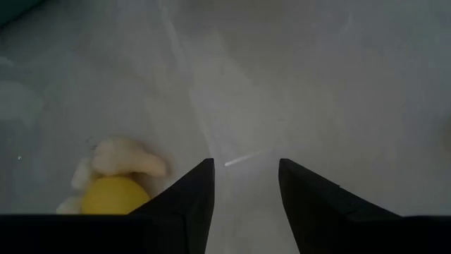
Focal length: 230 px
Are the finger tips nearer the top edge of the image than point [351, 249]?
Yes.
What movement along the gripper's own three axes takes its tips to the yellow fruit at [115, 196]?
The three-part move needed to put the fingertips on the yellow fruit at [115, 196] is 10.3cm to the left, 6.2cm down and 6.0cm forward.
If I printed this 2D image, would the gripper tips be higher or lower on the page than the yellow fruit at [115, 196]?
In the 2D image, the gripper tips appear higher than the yellow fruit at [115, 196].
